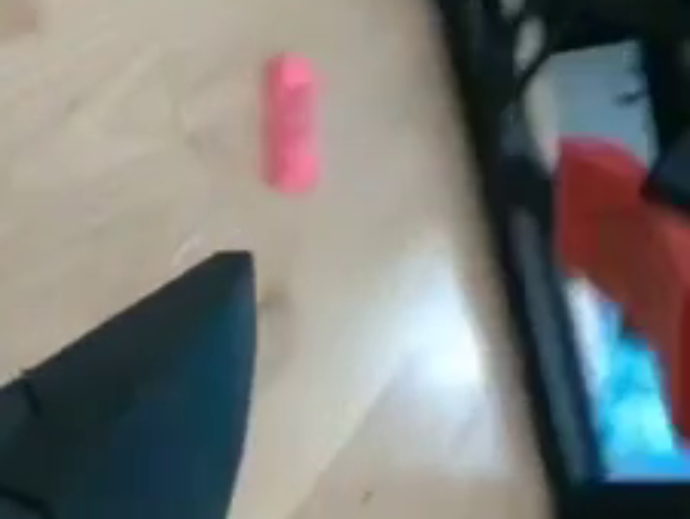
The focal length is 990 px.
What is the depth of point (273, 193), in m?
0.368
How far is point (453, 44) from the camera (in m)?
0.544
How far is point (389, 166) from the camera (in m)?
0.459
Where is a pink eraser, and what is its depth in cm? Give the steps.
Pixel: (291, 154)
Edge pixels: (291, 56), (291, 190)
Size in pixels = 190 - 56 = 134 px
True size ~ 5.3 cm
Distance from the camera = focal length * true size / size in pixels = 990 * 5.3 / 134 = 39.2 cm
